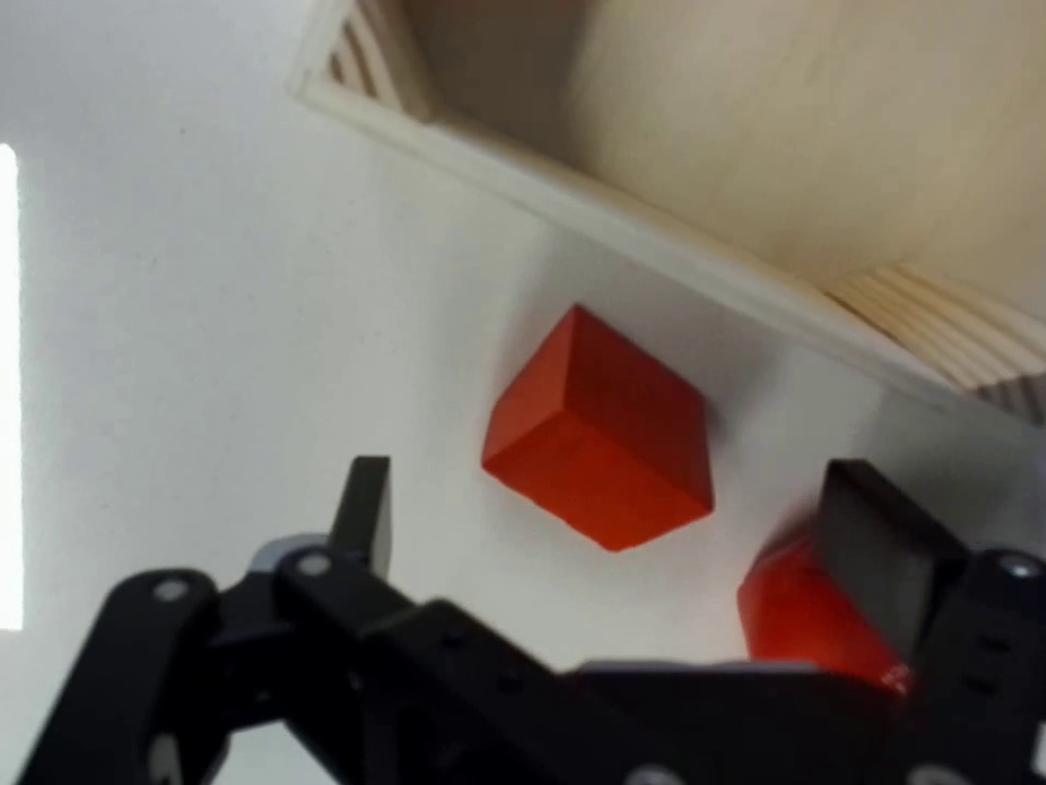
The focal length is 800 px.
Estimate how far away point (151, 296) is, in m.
0.186
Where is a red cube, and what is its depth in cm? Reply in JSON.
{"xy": [599, 431], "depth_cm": 15.5}
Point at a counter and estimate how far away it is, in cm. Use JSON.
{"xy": [184, 360], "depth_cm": 19.3}
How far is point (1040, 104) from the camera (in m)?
0.162
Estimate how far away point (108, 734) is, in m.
0.083
